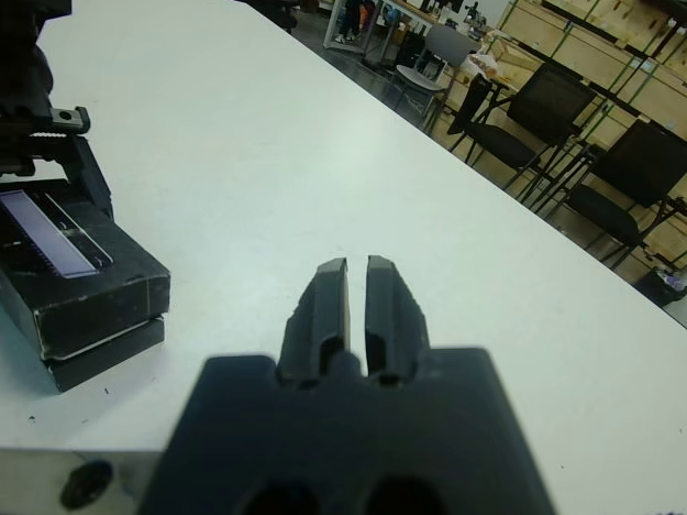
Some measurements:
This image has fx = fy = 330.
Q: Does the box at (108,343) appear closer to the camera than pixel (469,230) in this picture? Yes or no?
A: Yes
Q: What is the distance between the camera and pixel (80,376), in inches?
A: I'd estimate 5.8 inches.
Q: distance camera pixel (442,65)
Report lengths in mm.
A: Roughly 2603 millimeters from the viewpoint.
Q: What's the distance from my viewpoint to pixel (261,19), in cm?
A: 74.2 centimeters.
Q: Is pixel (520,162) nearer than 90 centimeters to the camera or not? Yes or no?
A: No
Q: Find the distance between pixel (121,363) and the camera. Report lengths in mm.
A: 162 millimeters from the camera.
